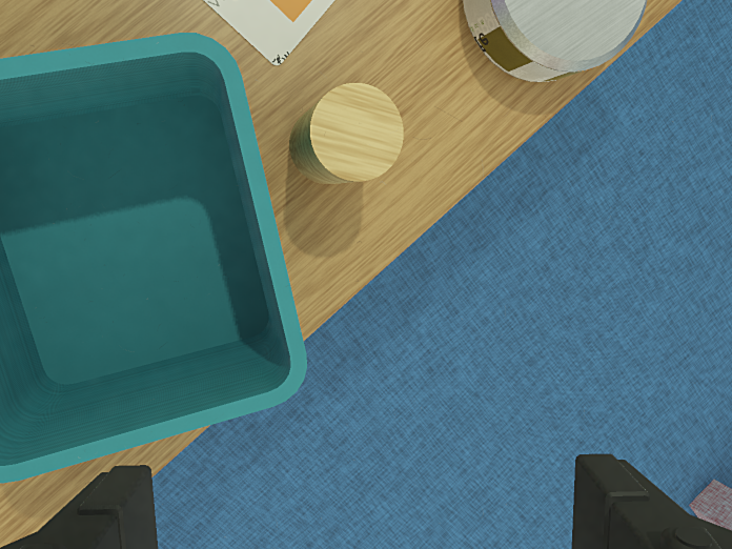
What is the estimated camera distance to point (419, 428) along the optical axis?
3.441 ft

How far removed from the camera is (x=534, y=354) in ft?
3.575

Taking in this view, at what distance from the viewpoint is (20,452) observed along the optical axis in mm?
192

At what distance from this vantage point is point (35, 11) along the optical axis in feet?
0.794

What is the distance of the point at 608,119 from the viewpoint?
1.064 m

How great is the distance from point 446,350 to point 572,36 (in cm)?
81.5

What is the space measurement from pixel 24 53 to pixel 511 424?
1.022 metres

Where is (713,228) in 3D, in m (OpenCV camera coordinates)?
(0.691, -0.091, 1.156)

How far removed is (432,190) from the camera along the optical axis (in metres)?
0.297

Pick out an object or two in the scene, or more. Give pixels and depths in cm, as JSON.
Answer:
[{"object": "bin", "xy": [127, 253], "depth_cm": 26.1}, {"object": "cylinder", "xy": [347, 136], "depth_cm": 22.0}]

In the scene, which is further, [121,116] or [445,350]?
[445,350]

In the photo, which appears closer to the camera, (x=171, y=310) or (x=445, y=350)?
(x=171, y=310)

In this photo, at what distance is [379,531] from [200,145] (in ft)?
3.140

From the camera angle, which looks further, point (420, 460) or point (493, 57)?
point (420, 460)

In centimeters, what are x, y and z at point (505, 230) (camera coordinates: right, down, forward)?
(25.0, -7.8, 104.1)

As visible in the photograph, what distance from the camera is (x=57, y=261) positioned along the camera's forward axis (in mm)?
254

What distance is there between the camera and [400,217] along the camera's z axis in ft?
0.964

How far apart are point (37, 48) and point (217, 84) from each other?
9.2 centimetres
